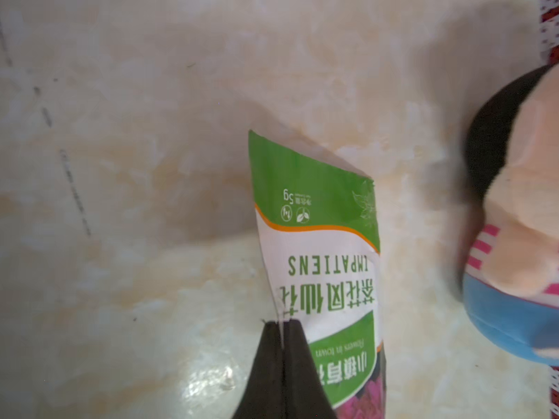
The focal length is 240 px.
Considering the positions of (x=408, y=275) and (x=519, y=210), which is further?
(x=408, y=275)

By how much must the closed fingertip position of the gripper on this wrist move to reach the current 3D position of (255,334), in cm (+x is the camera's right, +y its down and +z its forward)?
(-1.5, 2.2, 5.0)

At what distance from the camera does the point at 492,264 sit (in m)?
0.14

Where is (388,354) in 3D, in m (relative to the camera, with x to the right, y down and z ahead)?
(0.081, 0.100, 0.176)

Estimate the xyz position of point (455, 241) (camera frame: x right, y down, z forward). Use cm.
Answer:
(14.0, 2.3, 18.8)

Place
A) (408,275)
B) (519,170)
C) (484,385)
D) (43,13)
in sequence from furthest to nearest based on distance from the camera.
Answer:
1. (484,385)
2. (408,275)
3. (519,170)
4. (43,13)

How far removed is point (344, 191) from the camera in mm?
135

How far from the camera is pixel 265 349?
79mm

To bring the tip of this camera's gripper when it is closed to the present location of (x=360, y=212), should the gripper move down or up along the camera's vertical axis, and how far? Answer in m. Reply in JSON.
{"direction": "up", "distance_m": 0.048}

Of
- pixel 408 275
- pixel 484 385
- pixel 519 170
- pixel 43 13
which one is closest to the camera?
pixel 43 13

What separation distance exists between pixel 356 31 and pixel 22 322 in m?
0.24

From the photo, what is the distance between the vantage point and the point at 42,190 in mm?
115

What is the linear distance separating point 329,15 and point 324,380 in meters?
0.19

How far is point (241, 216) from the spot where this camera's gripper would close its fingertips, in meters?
0.07

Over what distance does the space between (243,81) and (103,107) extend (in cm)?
7.5

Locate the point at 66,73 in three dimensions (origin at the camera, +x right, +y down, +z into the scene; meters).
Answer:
(-0.106, -0.063, 0.116)

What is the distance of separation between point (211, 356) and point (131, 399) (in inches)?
1.81

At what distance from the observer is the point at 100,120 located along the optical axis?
0.12 m

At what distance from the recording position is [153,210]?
0.13 m

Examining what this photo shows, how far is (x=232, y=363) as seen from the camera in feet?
0.47

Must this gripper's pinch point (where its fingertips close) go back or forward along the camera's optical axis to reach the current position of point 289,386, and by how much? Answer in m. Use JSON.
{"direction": "back", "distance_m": 0.028}

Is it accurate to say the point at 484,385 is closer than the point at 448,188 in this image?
No

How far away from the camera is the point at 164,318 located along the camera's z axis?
13.2 cm

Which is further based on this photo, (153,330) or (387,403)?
(387,403)

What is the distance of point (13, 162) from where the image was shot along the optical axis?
112 millimetres

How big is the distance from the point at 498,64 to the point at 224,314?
0.910 feet

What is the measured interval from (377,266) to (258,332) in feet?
0.27
